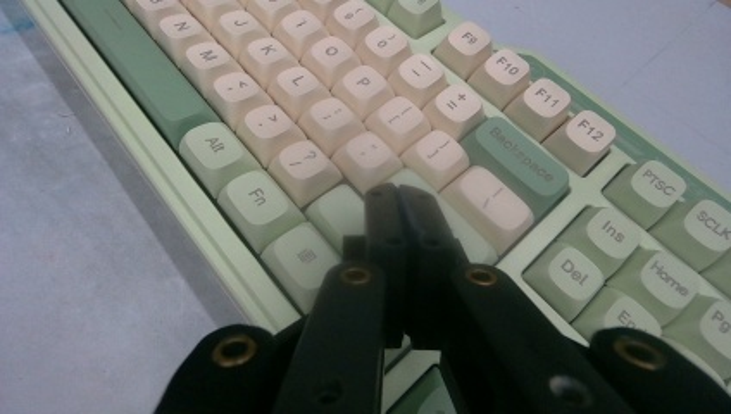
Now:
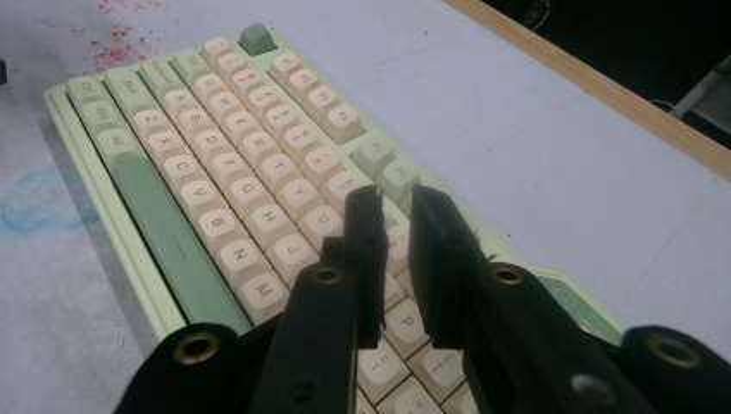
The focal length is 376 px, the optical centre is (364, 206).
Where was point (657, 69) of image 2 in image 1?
out of view
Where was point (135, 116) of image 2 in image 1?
out of view
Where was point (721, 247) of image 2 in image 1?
[714, 62]
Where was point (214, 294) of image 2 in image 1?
[153, 59]
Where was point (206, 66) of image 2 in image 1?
out of view
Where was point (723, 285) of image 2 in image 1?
[710, 94]
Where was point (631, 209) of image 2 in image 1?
[620, 29]
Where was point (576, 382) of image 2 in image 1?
on the gripper
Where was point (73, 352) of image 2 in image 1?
[17, 138]
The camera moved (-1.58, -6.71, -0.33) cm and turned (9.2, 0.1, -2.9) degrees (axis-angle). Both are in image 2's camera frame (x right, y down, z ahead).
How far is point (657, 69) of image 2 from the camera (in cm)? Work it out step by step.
Same point in image 1: out of view, so can't triangulate
Depth ≈ 131.5 cm
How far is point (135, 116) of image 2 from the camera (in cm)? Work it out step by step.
Same point in image 1: out of view, so can't triangulate
Depth ≈ 18.9 cm
